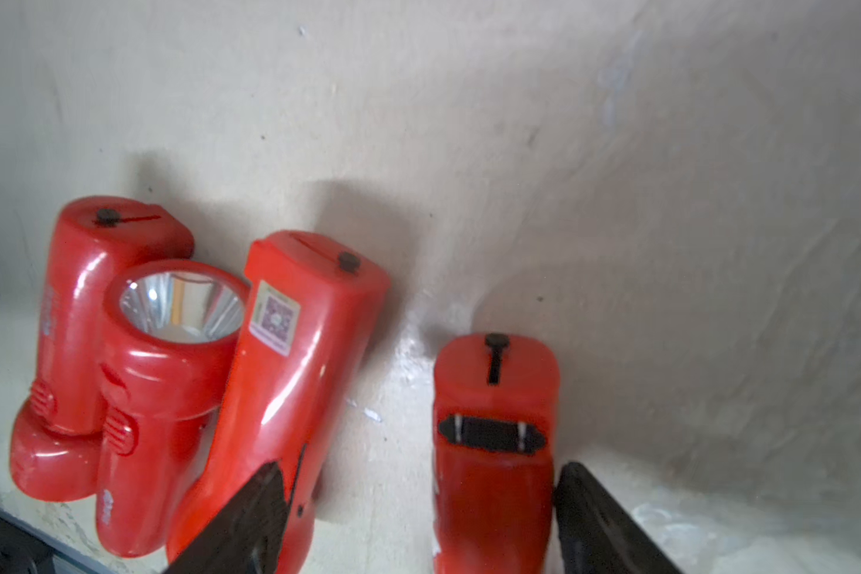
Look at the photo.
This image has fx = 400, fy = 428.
what's the in-plane offset to the red flashlight located at (x=496, y=370) from the tool tip's line
A: 18 mm to the right, 23 mm down
B: 18 mm to the right, 23 mm up
B

the depth at the red flashlight located at (x=496, y=370)?
A: 197 mm
B: 806 mm
C: 97 mm
D: 398 mm
C

